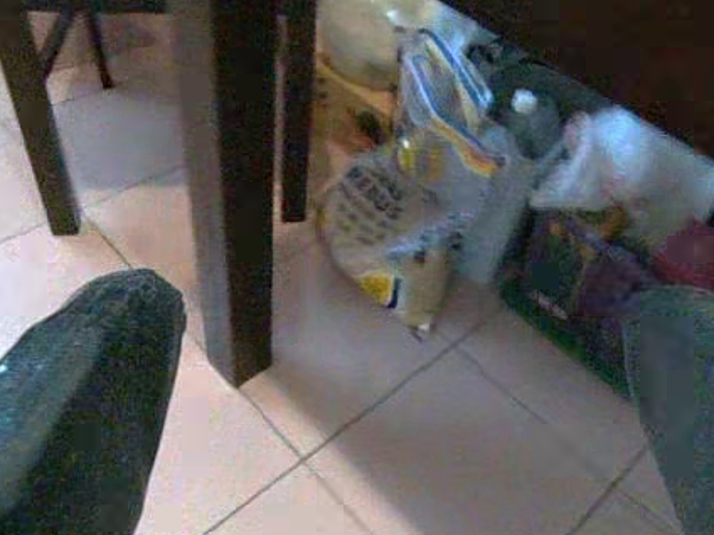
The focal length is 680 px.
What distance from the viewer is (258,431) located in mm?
864

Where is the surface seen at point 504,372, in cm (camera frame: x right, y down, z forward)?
(20.8, 14.7, 95.4)

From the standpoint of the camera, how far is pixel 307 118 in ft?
3.237

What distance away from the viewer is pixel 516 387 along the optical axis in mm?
939

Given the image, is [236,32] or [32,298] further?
[32,298]

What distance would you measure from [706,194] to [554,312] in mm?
260

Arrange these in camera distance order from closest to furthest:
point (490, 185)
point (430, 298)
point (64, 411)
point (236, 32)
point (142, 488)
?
1. point (64, 411)
2. point (142, 488)
3. point (236, 32)
4. point (490, 185)
5. point (430, 298)

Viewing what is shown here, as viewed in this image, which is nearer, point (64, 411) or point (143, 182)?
point (64, 411)

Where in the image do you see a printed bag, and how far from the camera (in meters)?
(415, 206), 0.910 meters

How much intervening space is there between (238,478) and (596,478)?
451mm

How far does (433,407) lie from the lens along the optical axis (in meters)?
0.906

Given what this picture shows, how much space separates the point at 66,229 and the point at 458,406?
634 mm

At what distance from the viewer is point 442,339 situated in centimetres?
98.2

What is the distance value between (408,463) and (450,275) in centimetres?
32.1

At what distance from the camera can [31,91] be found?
87.4 centimetres

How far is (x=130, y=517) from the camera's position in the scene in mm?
83

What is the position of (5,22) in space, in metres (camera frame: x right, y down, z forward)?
(-0.410, -0.286, 0.814)

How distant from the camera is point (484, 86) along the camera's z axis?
2.820 ft
